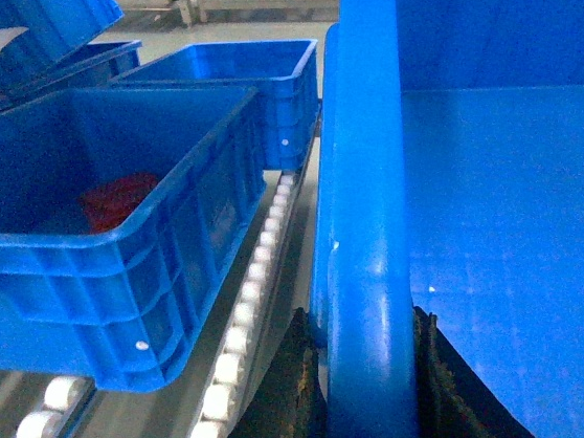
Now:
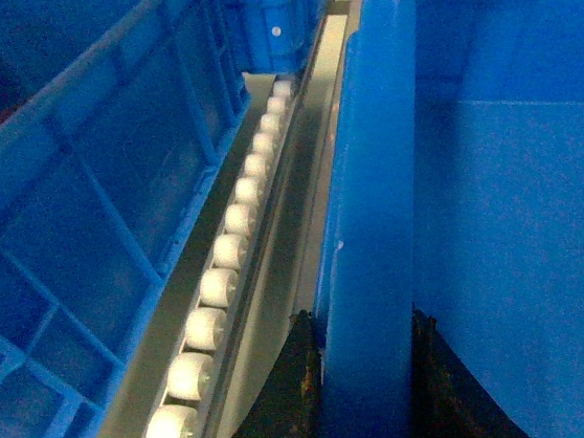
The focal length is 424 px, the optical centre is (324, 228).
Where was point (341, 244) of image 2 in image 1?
moved
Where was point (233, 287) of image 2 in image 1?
[263, 294]
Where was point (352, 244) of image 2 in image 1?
moved
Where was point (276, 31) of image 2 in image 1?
[285, 142]
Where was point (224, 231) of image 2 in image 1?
[253, 263]
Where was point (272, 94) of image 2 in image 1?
[280, 183]
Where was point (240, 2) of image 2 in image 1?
[262, 124]
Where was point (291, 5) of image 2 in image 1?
[295, 126]
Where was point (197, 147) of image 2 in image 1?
[237, 208]
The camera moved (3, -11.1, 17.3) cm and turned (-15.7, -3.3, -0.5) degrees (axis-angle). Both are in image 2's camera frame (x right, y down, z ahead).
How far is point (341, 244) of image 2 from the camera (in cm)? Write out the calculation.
Match in image 1: it moved, so can't triangulate
Estimated depth ≈ 8.4 cm
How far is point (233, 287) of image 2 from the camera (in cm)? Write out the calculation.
Match in image 1: (263, 294)
Lens distortion: small
Corrected for the turn = (263, 294) rotated by (15.7, 3.3, 0.5) degrees = (288, 177)
Disparity in y = 177 - 287 = -110 px
Pixels from centre = 177 - 228 = -51 px
Depth = (focal length * move down - pixels from centre * move ahead) / disparity = (424 * (-11.1) - (-51) * 17.3) / (-110) = (-4706.4 - (-882.3)) / (-110) = -3824.1 / (-110) = 34.8 cm
